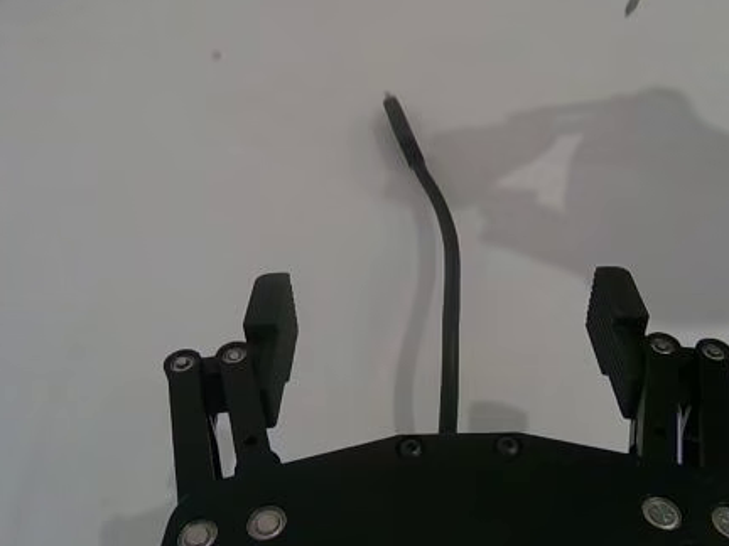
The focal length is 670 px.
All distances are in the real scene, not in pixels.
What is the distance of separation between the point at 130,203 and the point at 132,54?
0.363 ft

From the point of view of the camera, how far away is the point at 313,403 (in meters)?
0.213

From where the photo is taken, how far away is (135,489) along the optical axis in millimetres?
209

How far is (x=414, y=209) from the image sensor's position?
25.1 cm

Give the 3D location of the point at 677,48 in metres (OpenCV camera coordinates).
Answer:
(0.134, -0.097, 0.272)

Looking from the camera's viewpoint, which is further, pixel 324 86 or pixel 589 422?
pixel 324 86

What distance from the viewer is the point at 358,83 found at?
302 mm

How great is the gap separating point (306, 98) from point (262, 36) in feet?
0.198

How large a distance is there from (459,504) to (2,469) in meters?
0.181

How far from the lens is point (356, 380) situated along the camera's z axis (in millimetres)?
214

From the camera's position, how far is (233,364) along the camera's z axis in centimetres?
14.7

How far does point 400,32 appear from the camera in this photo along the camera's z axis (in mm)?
318

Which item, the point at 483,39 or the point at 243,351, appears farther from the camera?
the point at 483,39

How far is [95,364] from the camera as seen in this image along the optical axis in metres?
0.241

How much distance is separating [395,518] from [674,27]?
10.48 inches

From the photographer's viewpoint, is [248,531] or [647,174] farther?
[647,174]

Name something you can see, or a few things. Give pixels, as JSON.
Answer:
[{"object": "cable", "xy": [451, 270]}]

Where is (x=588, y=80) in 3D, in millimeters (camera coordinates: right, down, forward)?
(94, -82, 272)
